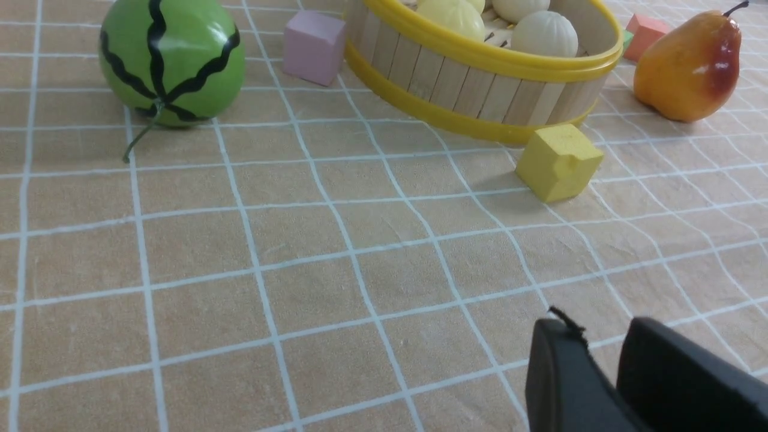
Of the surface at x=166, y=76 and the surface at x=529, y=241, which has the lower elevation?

The surface at x=529, y=241.

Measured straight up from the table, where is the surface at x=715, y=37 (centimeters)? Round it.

7 cm.

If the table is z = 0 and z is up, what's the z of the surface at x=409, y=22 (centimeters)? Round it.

6 cm.

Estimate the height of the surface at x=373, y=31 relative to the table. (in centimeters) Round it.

4 cm.

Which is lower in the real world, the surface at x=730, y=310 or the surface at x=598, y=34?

The surface at x=730, y=310.

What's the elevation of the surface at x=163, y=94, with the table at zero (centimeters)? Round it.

3 cm.

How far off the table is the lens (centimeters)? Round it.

20 cm.

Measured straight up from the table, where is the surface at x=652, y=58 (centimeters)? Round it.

4 cm.

